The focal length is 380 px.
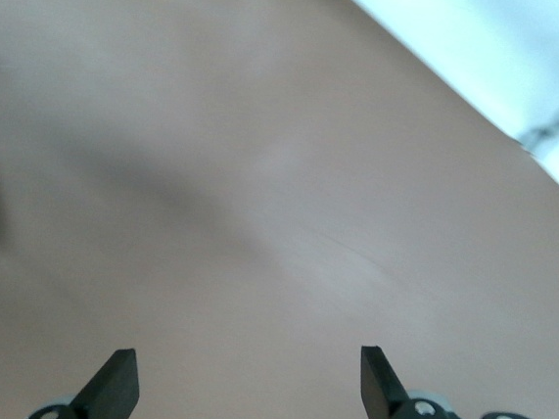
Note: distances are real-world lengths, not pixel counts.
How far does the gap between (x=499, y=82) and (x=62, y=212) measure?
499 millimetres

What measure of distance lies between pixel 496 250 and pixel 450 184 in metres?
0.095

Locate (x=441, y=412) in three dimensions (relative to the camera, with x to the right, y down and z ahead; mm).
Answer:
(44, 55, 101)

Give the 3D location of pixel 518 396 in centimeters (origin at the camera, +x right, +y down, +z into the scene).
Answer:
(28.2, 22.2, 44.4)

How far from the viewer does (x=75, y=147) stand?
1.293ft

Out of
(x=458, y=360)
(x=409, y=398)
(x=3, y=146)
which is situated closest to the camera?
(x=409, y=398)

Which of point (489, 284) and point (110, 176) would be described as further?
point (489, 284)

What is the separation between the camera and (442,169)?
43.1cm

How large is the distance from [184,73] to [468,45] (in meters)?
0.314

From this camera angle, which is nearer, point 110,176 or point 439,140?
point 110,176

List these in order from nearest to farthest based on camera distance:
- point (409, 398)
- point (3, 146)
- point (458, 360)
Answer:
1. point (409, 398)
2. point (3, 146)
3. point (458, 360)

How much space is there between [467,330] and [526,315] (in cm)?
7.4

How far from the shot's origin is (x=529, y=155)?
1.445 feet

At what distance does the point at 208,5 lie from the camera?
0.405 m

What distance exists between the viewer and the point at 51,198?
1.286 ft

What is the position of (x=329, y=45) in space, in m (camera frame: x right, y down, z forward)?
(0.055, -0.180, 0.417)

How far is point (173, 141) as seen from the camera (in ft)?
1.324

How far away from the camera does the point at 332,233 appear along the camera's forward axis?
0.421 m

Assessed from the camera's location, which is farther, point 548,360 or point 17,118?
point 548,360

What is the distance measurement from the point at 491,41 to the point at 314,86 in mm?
204

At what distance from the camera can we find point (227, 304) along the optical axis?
0.411 meters

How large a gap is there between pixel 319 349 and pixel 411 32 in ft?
1.207

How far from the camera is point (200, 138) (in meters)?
0.406
